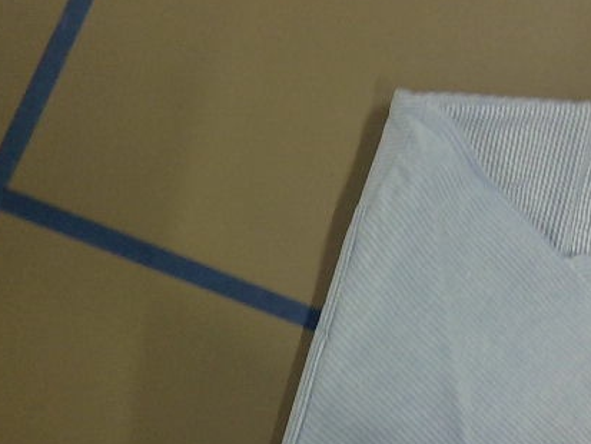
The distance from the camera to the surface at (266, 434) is 280 mm.
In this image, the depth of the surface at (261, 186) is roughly 304 mm.
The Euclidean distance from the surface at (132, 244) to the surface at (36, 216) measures 41 mm.
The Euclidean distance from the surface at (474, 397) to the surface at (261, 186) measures 136 mm.
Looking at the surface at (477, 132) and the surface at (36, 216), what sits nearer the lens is the surface at (36, 216).
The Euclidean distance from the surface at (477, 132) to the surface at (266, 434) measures 176 mm.
